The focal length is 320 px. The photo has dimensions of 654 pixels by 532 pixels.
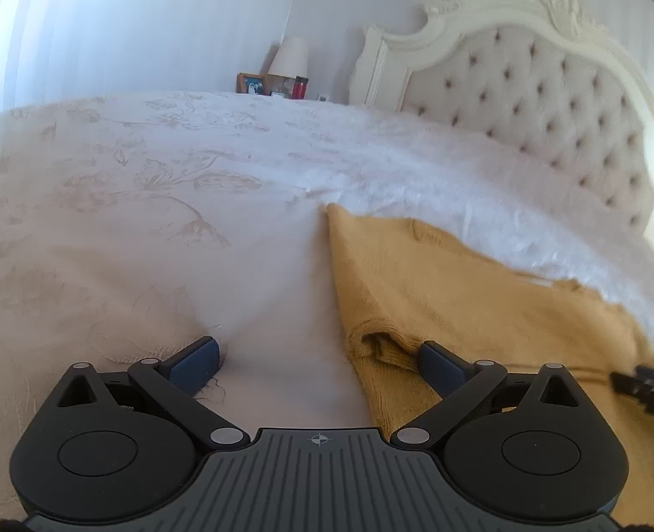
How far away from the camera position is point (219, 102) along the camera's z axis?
49.5 centimetres

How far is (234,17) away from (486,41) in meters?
1.089

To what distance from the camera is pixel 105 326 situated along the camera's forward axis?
9.2 cm

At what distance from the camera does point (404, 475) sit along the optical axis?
0.048m

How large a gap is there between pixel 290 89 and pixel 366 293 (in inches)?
51.35

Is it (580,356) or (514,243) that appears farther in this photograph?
(514,243)

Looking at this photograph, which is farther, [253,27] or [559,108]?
[253,27]

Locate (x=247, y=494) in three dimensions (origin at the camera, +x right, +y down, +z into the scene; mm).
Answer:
(-14, 39, 43)

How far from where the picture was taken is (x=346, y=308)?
0.140 metres

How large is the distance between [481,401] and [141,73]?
1.327m

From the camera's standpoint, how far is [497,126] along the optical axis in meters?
1.028

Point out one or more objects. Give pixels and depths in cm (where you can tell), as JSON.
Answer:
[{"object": "white floral bedspread", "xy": [152, 208], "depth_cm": 17.3}, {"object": "mustard-yellow knit sweater", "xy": [449, 293]}]

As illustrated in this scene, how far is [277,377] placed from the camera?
105 mm

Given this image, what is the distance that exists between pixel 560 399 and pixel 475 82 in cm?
132.3

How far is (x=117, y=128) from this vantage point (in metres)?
0.283

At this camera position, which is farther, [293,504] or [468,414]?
[468,414]

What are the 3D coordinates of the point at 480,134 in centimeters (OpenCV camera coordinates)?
(60.7, -52.4, 107.0)

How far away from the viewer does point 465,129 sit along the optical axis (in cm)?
109.1
